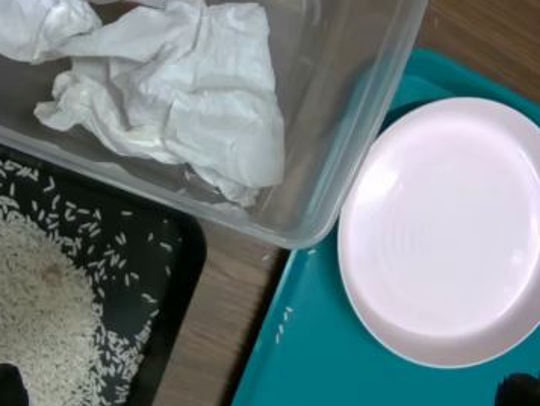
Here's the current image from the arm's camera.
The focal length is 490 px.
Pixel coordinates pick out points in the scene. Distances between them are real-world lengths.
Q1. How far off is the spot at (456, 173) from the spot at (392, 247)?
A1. roughly 7.1 centimetres

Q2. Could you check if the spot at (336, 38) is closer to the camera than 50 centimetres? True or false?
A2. true

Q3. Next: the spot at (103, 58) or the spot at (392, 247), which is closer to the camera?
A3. the spot at (103, 58)

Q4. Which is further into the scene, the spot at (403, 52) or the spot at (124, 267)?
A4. the spot at (124, 267)

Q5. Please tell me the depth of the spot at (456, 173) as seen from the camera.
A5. roughly 35.3 centimetres

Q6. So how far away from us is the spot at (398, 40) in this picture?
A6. roughly 23.2 centimetres

